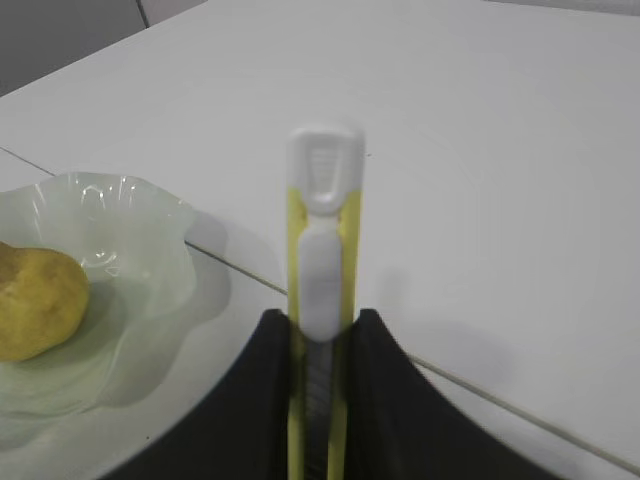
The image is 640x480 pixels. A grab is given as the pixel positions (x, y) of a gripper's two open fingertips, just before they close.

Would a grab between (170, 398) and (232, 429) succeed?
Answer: No

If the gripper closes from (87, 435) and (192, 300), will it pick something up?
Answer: No

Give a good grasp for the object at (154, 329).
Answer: [[108, 338], [192, 365]]

